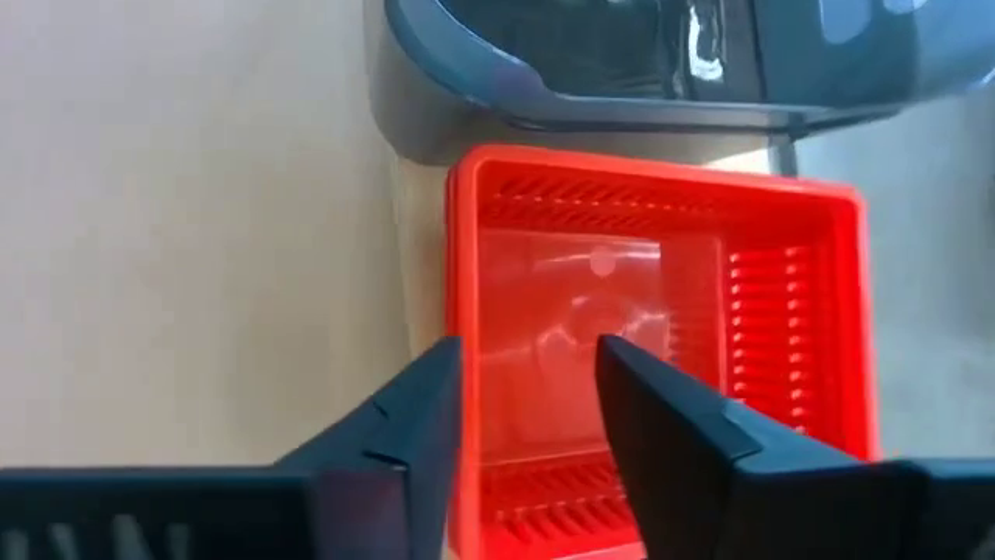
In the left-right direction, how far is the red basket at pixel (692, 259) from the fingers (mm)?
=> 83mm to the right
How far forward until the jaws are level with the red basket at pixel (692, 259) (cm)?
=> 13.7cm
